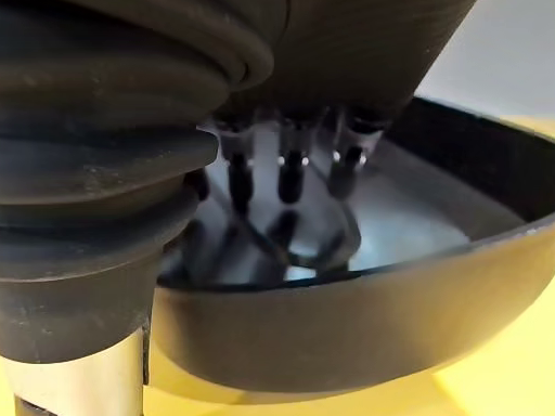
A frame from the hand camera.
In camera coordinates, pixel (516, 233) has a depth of 10.0 centimeters.
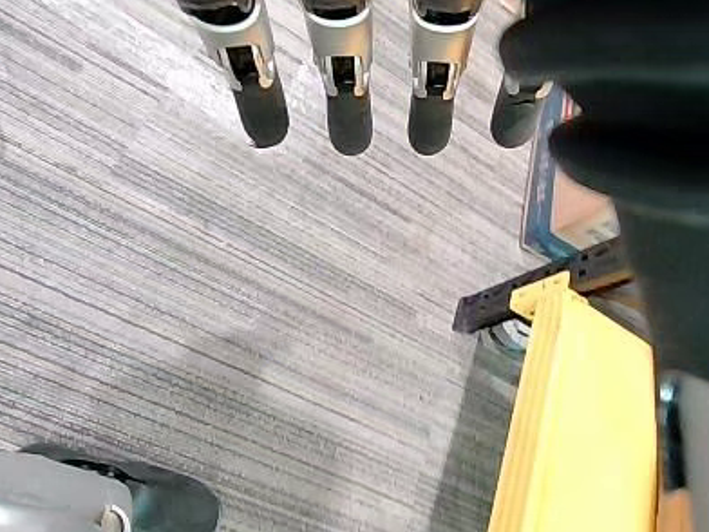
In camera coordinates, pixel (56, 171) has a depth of 58.4 centimeters.
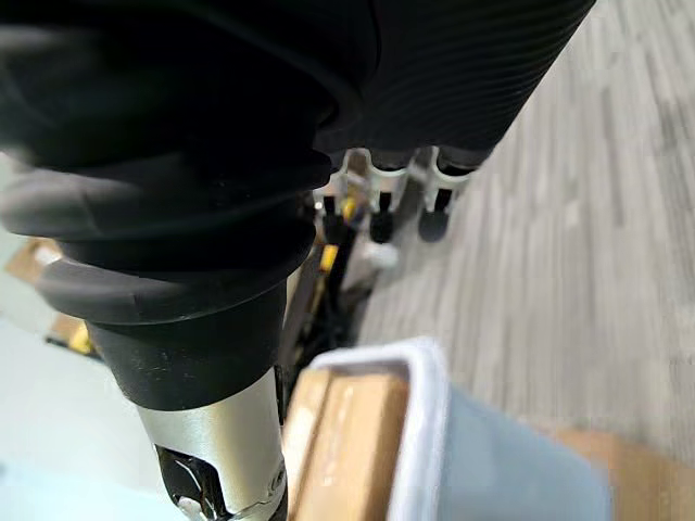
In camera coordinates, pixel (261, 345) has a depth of 7.7 centimeters.
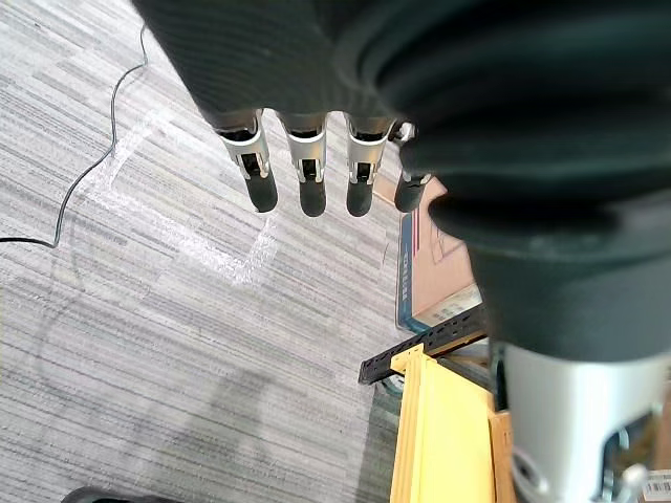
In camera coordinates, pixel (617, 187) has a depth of 4.4 centimeters.
